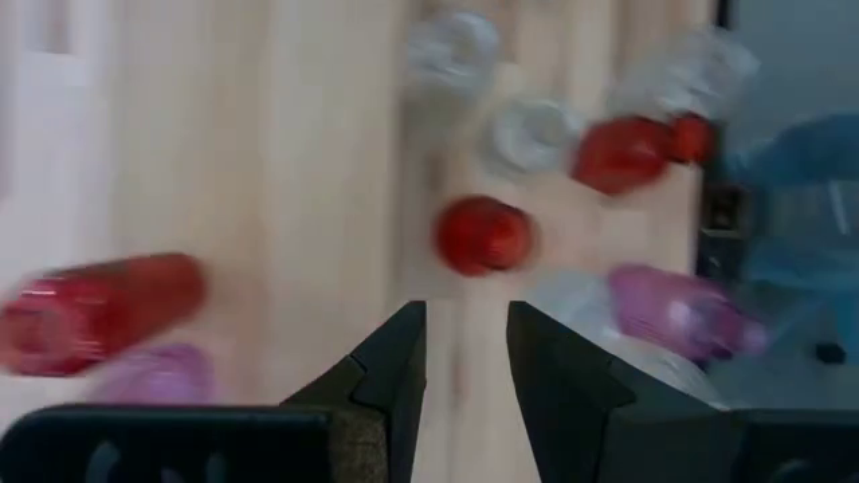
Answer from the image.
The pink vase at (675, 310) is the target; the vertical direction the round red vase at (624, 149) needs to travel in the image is down.
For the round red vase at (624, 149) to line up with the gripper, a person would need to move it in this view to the left.
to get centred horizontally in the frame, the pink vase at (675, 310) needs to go left.
